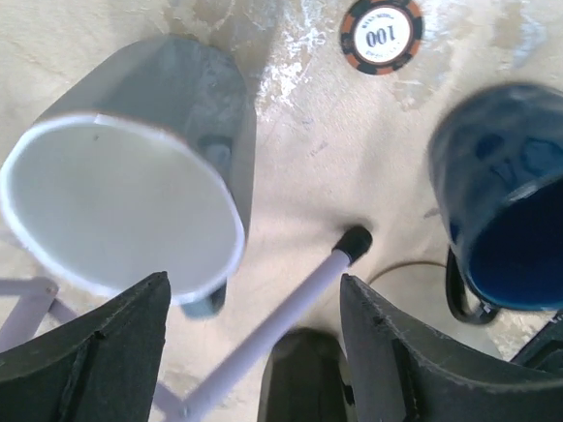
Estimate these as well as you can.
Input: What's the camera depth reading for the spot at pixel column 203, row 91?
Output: 16.4 centimeters.
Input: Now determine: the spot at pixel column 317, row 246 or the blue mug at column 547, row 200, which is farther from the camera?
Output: The spot at pixel column 317, row 246.
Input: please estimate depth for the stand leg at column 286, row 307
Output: 24.0 centimeters.
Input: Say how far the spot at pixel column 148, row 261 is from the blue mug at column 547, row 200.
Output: 21.7 centimeters.
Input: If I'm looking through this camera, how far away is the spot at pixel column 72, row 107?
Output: 12.0 centimeters.
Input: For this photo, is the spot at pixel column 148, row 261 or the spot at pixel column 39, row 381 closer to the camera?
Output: The spot at pixel column 39, row 381.
